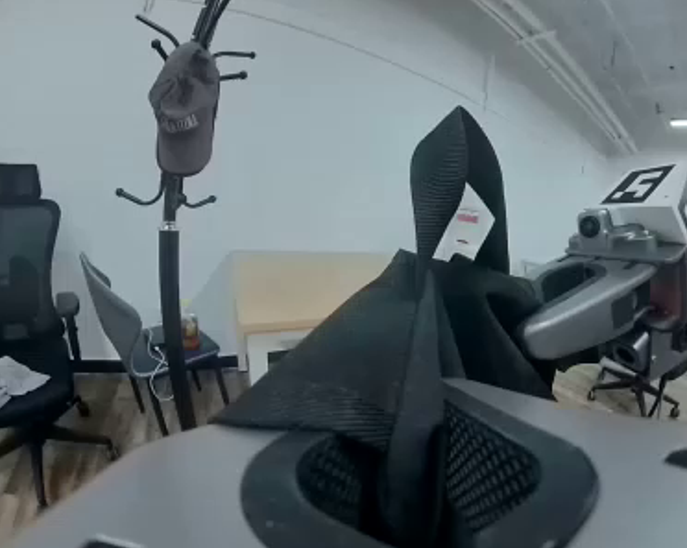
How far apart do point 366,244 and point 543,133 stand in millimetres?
2515

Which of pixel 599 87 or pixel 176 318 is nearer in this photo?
pixel 176 318

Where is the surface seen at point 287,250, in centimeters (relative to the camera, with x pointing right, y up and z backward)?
(-34.6, 14.2, -171.6)

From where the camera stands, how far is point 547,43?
1.490m

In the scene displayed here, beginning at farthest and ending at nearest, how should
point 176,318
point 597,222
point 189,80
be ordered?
point 176,318, point 189,80, point 597,222

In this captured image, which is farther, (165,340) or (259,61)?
(259,61)

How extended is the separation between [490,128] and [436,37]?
941mm

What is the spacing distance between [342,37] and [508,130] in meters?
1.793

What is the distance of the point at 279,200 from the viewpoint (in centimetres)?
162.6

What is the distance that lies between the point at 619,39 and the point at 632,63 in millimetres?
546

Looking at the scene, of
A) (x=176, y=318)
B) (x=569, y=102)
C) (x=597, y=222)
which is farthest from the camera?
(x=569, y=102)

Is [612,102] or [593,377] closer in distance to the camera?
[593,377]

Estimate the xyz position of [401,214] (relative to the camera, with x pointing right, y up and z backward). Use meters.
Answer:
(0.416, 0.427, -1.949)

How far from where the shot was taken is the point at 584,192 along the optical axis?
116.49 inches

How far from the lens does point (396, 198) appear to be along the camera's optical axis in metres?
1.905

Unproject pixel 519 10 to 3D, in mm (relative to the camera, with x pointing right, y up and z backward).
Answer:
(1238, 1982, -1246)

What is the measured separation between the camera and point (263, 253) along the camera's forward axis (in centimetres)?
166.8

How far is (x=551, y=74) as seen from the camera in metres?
1.849

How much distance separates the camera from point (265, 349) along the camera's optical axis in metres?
0.762

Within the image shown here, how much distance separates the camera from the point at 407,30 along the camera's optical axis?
1.566 meters

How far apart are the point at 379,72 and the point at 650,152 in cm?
481.2

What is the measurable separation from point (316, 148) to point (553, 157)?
9.303 feet

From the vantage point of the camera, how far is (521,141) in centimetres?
224.7
